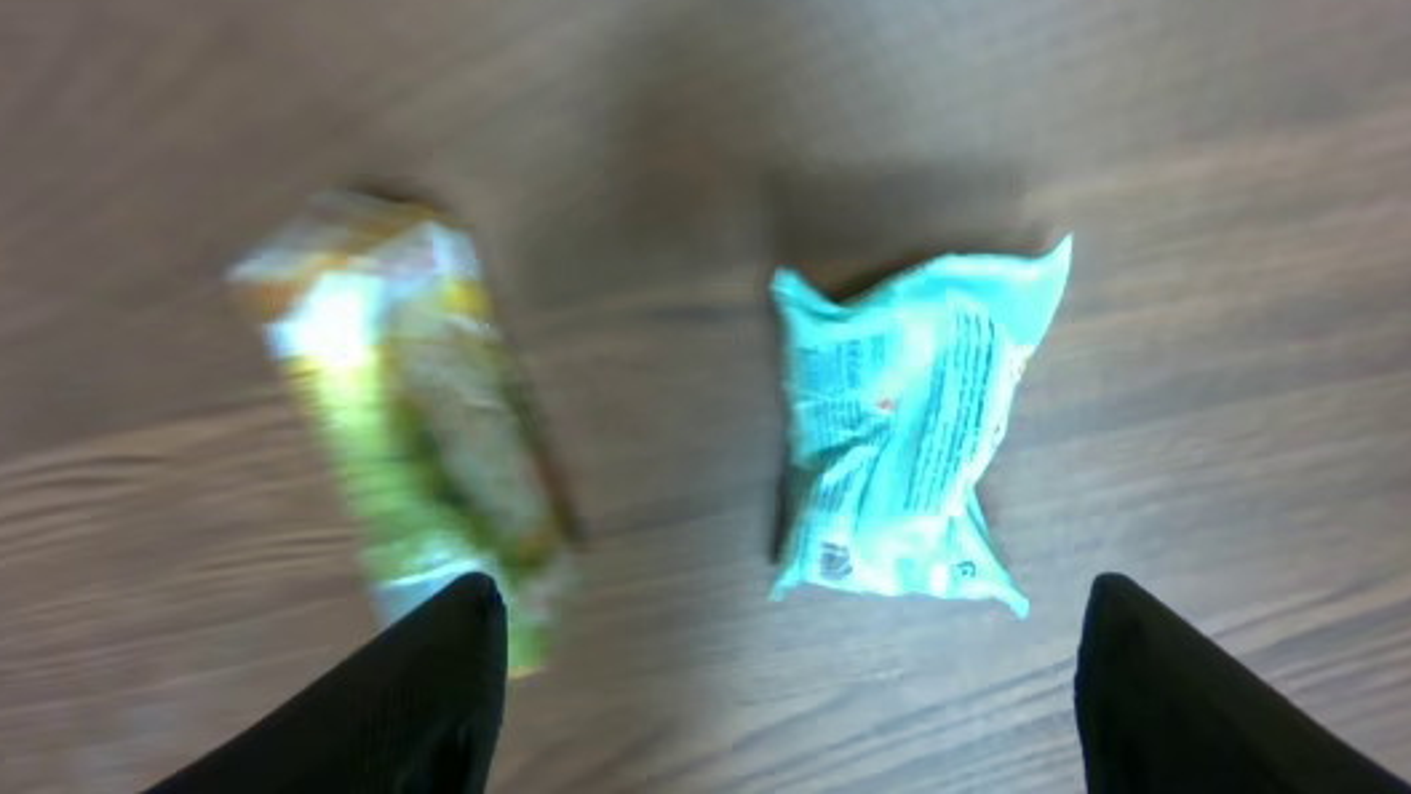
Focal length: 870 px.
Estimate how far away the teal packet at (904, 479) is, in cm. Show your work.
True span ≈ 10.0 cm
Edges: (896, 596), (921, 265)
Span in the image = √((921 - 896)² + (596 - 265)²) = 332 px
Distance from the camera = focal length · true span / span in the image = 870 · 10.0 / 332 = 26.2 cm
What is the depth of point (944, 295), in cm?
23.9
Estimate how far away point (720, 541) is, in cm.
29.5
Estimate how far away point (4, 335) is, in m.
0.28
